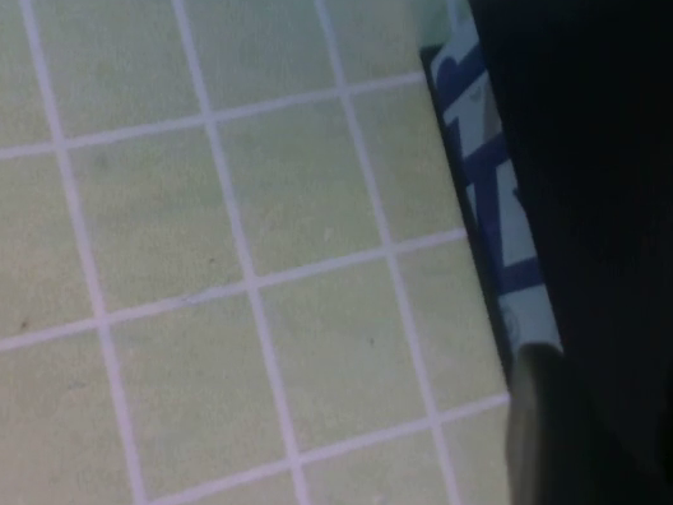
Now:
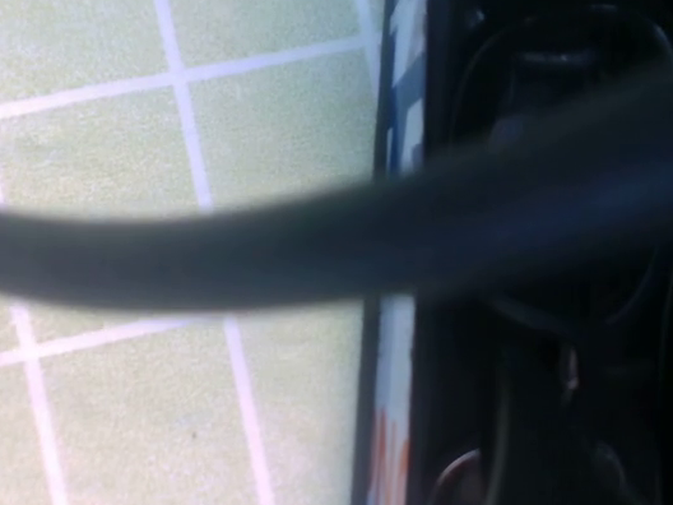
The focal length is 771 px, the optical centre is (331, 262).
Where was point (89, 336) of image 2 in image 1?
[293, 271]
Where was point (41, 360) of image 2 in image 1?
[259, 289]
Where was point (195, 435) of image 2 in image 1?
[372, 342]
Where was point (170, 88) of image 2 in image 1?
[338, 98]
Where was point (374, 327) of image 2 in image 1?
[492, 260]
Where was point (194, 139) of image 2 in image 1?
[357, 133]
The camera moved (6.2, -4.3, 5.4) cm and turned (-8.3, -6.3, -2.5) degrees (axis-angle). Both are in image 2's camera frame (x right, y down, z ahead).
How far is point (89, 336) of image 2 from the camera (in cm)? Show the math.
Same point in image 1: (293, 271)
Lens distortion: small
Without the rotation = (293, 271) rotated by (8.3, 6.3, 2.5) degrees = (380, 159)
Parallax in x = 380 − 89 = 291 px
Pixels from centre = 380 − 331 = 49 px
Depth = (focal length × move right − pixels from centre × move ahead) ÷ parallax = (771 × 6.2 − 49 × 5.4) ÷ 291 = (4780.2 − 264.6) ÷ 291 = 4515.6 ÷ 291 = 15.5 cm
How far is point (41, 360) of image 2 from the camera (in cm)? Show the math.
Same point in image 1: (259, 289)
Lens distortion: small
Without the rotation = (259, 289) rotated by (8.3, 6.3, 2.5) degrees = (345, 176)
Parallax in x = 345 − 41 = 304 px
Pixels from centre = 345 − 331 = 14 px
Depth = (focal length × move right − pixels from centre × move ahead) ÷ parallax = (771 × 6.2 − 14 × 5.4) ÷ 304 = (4780.2 − 75.6) ÷ 304 = 4704.6 ÷ 304 = 15.5 cm
